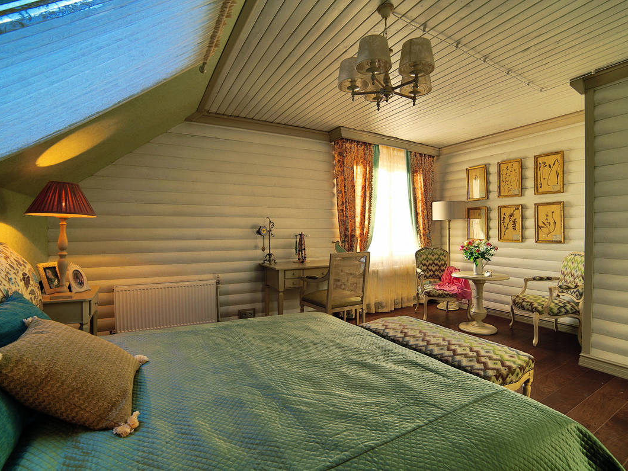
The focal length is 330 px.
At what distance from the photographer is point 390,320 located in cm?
236

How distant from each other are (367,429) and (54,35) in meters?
1.54

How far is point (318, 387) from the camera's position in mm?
1308

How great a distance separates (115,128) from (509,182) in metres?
4.80

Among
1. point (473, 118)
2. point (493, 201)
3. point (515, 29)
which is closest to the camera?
point (515, 29)

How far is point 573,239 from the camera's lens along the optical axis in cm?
416

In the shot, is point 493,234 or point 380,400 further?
point 493,234

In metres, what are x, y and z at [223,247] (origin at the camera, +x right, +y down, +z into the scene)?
(-1.08, 0.15, 3.92)

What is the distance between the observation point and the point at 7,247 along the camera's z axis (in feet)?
5.98

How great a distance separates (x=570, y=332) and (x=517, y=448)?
4.03m

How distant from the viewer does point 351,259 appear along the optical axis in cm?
363

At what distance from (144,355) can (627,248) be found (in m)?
3.79

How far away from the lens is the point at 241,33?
2.28 m

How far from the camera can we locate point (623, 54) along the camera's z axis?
2.73 m

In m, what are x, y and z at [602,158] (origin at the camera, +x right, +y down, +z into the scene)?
(2.57, -0.69, 3.02)

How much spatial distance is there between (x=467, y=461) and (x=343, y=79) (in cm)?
219

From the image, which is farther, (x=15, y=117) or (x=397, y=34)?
(x=397, y=34)

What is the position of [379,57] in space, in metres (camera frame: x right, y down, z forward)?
(0.38, -1.04, 1.94)

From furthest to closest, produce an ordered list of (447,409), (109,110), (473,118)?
(473,118), (109,110), (447,409)

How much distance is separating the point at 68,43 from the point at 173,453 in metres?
1.34

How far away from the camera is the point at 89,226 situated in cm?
327

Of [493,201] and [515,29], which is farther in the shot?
[493,201]

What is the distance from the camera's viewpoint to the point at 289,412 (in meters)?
1.12
